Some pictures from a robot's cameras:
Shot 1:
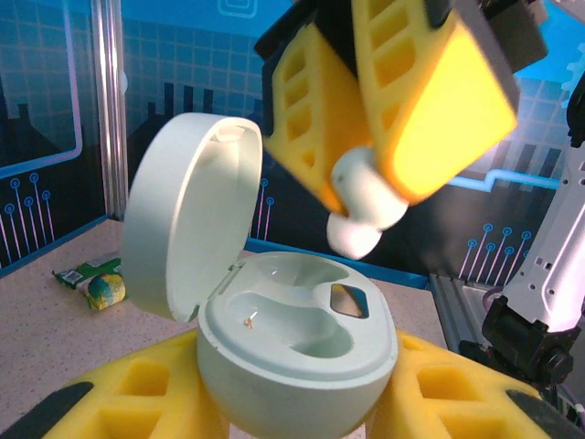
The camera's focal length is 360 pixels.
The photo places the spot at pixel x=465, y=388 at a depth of 0.063 m.
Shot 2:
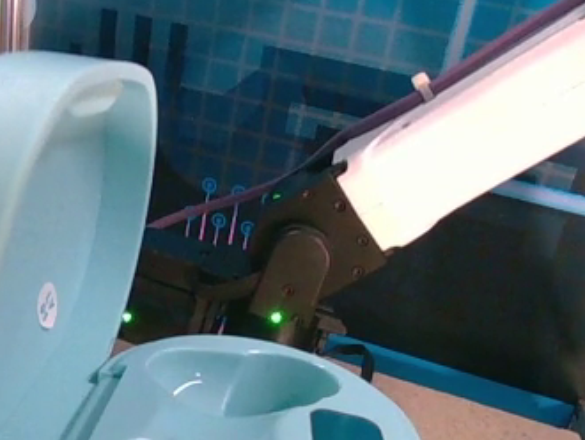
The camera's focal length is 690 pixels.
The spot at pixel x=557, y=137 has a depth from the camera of 0.345 m.
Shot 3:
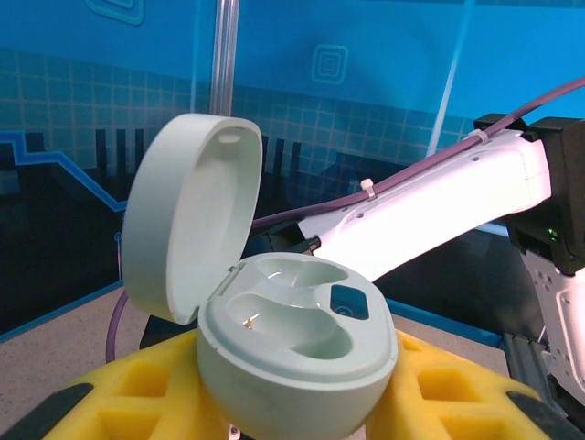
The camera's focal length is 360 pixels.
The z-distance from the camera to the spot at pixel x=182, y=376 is 0.063 m.
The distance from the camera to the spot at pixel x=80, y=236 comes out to 0.631 m.
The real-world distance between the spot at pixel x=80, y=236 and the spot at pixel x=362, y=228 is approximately 0.574 m.
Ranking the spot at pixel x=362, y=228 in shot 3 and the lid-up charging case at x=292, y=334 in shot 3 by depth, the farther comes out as the spot at pixel x=362, y=228 in shot 3.
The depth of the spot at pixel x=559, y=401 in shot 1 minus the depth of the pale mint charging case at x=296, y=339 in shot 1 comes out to 0.391 m.
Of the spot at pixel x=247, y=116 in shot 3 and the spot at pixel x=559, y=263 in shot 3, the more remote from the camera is the spot at pixel x=247, y=116 in shot 3.
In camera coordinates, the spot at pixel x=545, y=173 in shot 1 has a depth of 0.644 m.
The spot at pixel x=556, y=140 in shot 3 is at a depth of 0.237 m.
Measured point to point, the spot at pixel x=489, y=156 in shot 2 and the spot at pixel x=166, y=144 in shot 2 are 0.519 m apart.
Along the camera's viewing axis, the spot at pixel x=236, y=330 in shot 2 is 0.397 m out.
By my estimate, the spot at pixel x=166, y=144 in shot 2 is 0.804 m from the camera.
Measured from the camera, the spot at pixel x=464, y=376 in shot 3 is 0.065 m away.
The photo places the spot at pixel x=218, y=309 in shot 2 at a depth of 0.395 m.
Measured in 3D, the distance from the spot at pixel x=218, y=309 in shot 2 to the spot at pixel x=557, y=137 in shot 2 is 0.198 m.
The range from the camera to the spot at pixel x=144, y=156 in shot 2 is 0.089 m.
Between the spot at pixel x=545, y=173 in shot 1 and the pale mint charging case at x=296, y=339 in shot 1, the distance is 0.745 m.
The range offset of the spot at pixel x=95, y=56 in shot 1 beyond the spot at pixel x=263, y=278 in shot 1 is 0.610 m.
